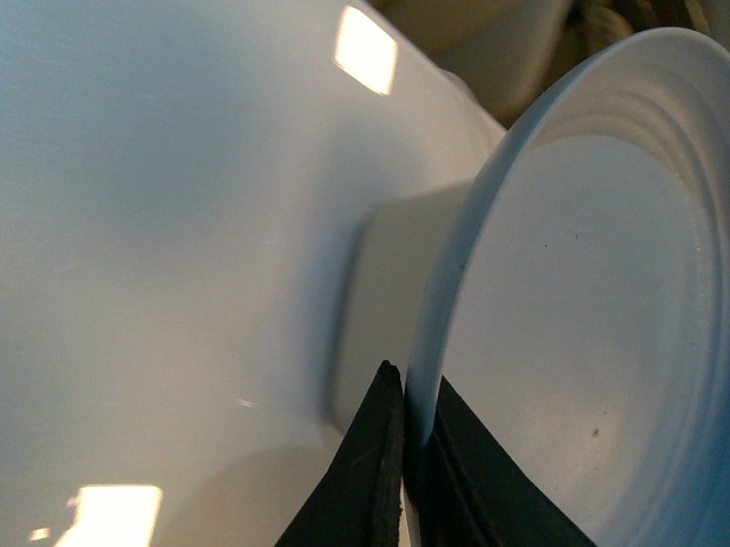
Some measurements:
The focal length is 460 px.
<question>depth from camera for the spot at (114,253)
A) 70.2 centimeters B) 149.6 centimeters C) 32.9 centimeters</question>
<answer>C</answer>
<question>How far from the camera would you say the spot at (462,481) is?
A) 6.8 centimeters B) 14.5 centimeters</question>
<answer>A</answer>
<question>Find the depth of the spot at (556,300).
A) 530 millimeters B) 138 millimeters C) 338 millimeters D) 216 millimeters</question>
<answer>B</answer>
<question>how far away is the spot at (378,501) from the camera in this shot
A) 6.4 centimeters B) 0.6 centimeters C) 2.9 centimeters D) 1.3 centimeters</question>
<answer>A</answer>
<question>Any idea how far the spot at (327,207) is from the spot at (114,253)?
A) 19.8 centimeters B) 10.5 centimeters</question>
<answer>A</answer>
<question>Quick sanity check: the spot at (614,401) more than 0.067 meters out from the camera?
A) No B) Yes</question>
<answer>B</answer>
